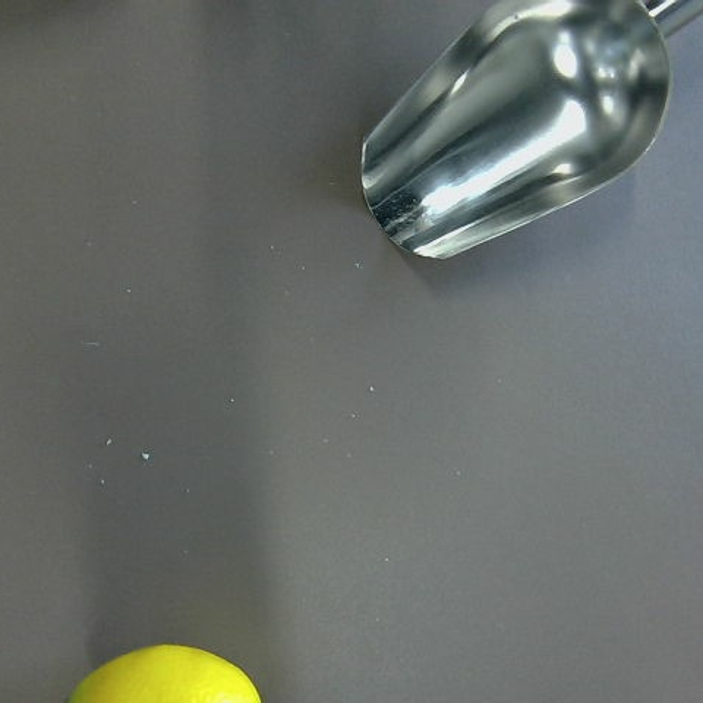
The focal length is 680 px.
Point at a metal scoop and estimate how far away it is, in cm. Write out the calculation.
Location: (517, 126)
Endpoints: (465, 31), (613, 179)
Size in pixels = √((613 - 465)² + (179 - 31)²) = 209 px
Physical size ≈ 9.7 cm
Distance = focal length × physical size / size in pixels = 680 × 9.7 / 209 = 31.6 cm
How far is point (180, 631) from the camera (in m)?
0.343
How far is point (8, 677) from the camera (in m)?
0.341
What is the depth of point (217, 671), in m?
0.318
